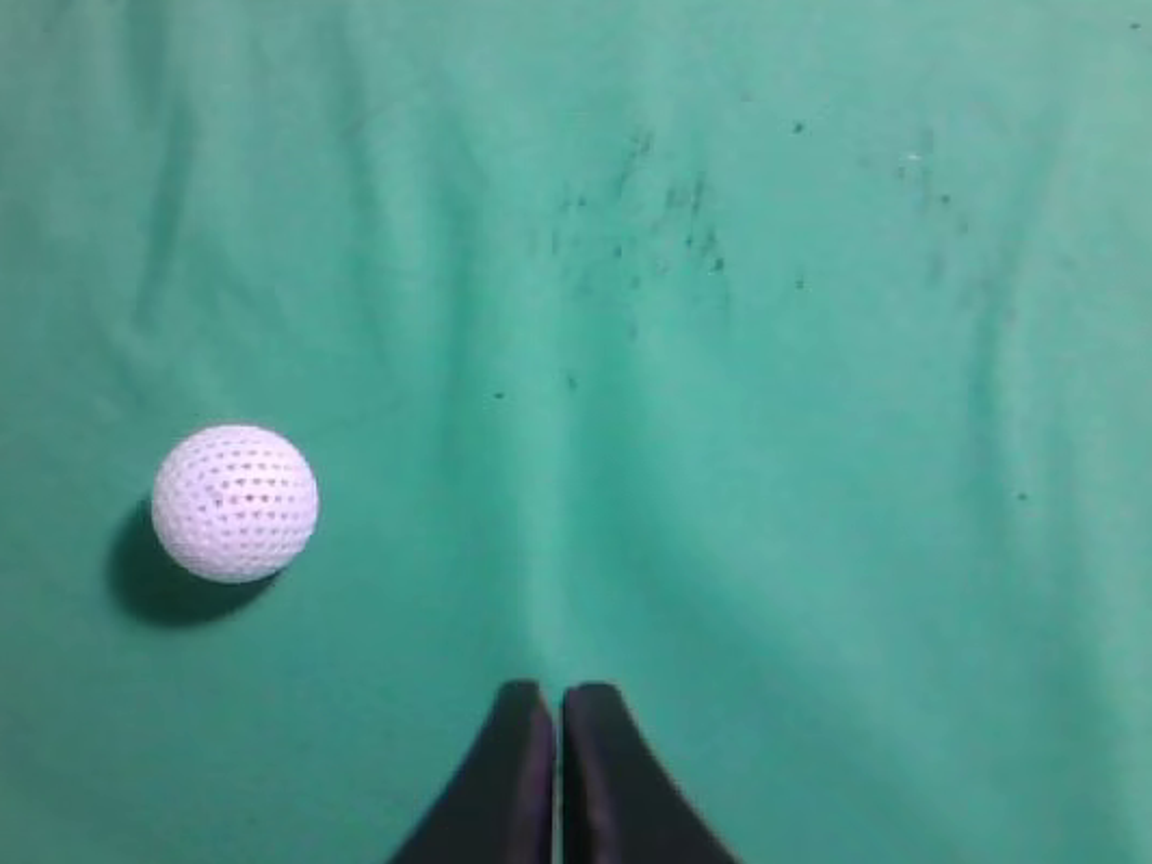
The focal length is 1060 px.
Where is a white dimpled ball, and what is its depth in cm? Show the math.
Position in the image: (237, 503)
Edges: (177, 559), (292, 445)
Size in pixels = √((292 - 177)² + (559 - 445)²) = 162 px
Physical size ≈ 3.9 cm
Distance = focal length · physical size / size in pixels = 1060 · 3.9 / 162 = 25.5 cm
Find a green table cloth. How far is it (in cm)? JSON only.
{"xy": [741, 341], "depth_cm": 29.0}
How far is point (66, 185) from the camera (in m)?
0.314
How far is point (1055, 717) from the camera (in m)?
0.269
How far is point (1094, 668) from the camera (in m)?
0.270
